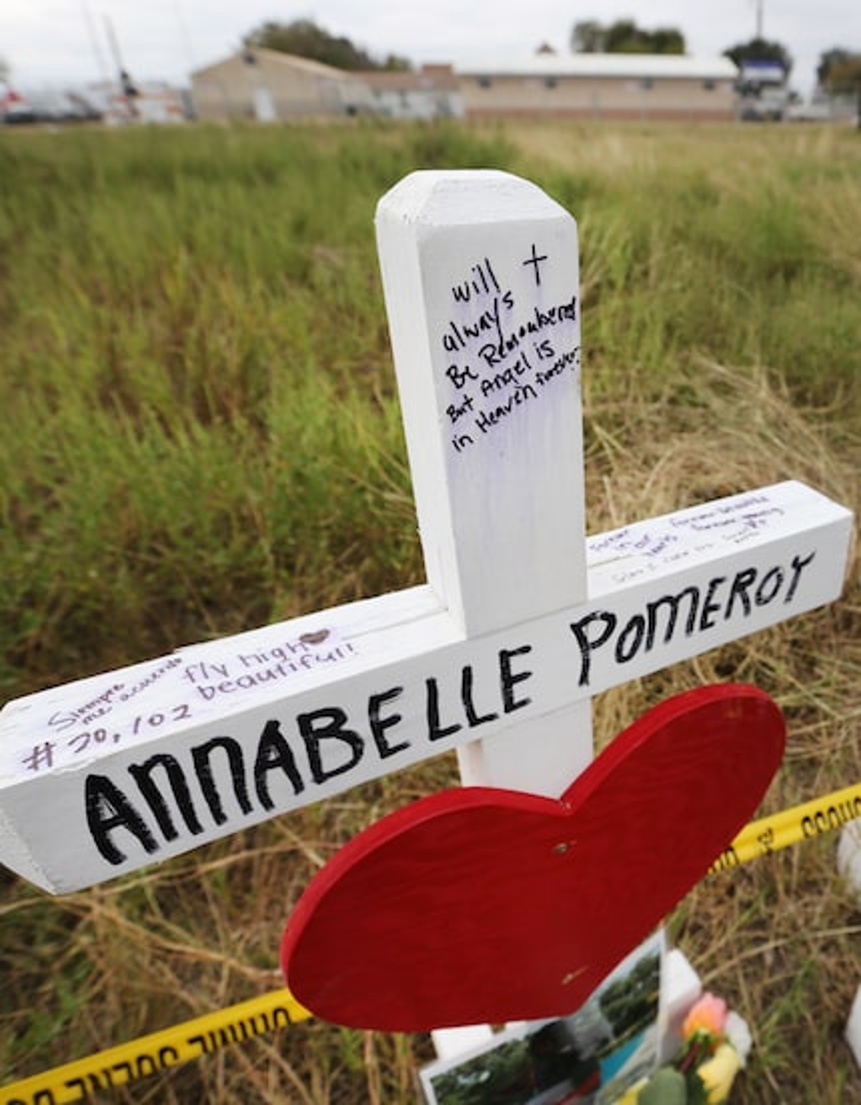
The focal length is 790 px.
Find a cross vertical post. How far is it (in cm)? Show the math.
Position in the image: (491, 425)
Edges: (467, 173), (533, 791)
Span in the image = sqrt((533 - 467)^2 + (791 - 173)^2) = 622 px
True span: about 38.0 cm
Depth = focal length * true span / span in the image = 790 * 38.0 / 622 = 48.3 cm
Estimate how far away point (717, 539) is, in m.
0.617
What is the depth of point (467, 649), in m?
0.541
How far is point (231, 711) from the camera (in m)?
0.482
